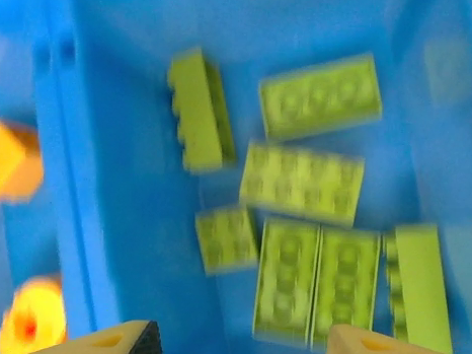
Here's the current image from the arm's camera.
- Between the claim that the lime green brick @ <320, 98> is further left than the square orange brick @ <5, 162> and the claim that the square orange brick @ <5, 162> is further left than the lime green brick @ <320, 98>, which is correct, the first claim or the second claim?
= the second claim
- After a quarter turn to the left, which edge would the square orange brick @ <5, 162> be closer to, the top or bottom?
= bottom
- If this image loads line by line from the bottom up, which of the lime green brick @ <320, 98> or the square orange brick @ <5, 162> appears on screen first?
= the square orange brick
